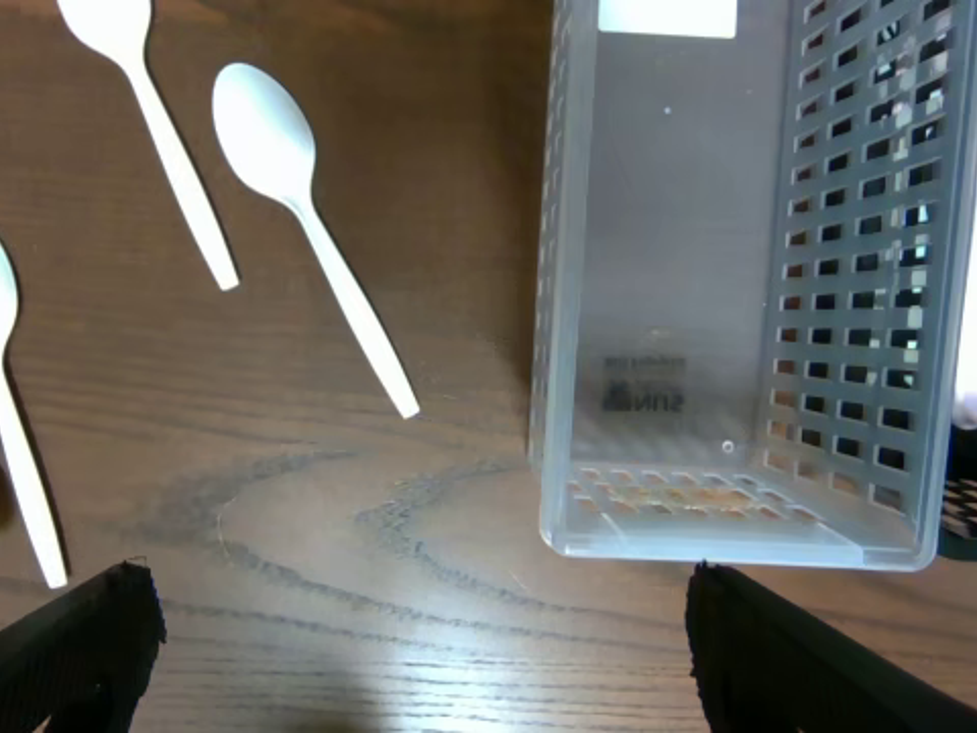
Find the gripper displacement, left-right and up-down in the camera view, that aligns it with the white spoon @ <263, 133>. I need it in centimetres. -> left 6.5, then up 3.8
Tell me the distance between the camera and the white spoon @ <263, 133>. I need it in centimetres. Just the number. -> 28.1
